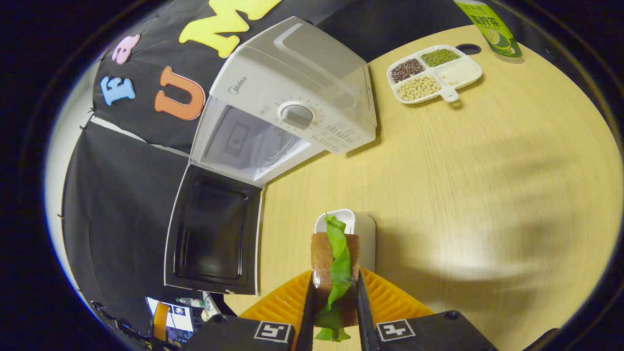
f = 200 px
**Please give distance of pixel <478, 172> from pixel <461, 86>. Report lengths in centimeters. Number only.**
14.7

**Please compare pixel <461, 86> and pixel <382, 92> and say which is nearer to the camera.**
pixel <461, 86>

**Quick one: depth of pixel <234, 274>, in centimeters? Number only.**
37.6

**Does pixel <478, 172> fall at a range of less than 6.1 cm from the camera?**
no

